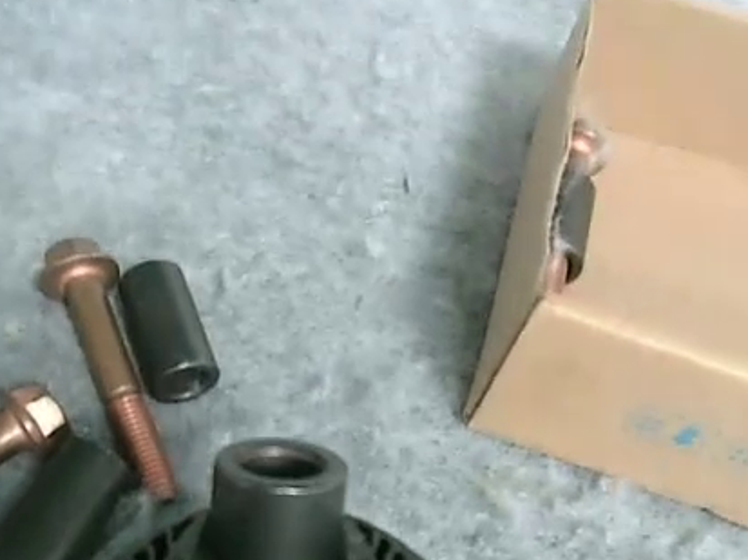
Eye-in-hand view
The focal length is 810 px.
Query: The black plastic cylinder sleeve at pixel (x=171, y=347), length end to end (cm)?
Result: 3.8 cm.
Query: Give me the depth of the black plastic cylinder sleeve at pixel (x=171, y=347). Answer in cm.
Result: 20.2 cm, roughly.
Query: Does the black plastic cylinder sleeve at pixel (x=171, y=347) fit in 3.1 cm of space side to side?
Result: Yep
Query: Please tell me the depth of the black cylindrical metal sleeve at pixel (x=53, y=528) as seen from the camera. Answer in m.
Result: It's about 0.175 m away.
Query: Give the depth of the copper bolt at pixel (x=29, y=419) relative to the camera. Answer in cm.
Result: 18.9 cm.
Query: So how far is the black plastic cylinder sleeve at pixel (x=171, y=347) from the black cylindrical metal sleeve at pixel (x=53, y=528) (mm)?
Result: Best guess: 52 mm.
